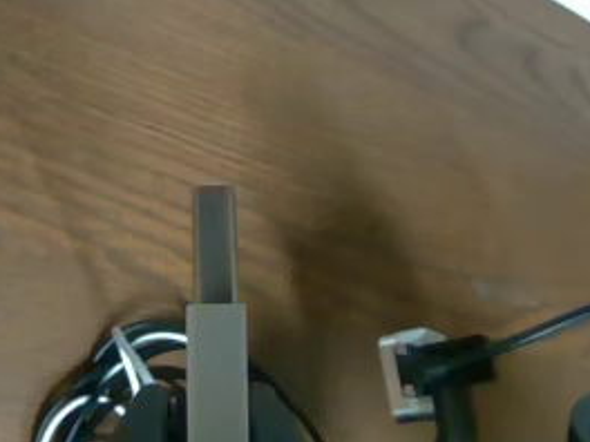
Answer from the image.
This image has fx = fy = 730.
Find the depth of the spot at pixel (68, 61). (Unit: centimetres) approximately 40.3 centimetres
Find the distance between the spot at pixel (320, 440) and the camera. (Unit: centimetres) approximately 47.7 centimetres
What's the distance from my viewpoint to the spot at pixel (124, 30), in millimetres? approximately 429 millimetres
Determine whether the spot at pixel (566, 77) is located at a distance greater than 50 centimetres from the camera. yes
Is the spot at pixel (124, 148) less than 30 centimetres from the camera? no
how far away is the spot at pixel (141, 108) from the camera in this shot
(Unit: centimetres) approximately 43.0 centimetres
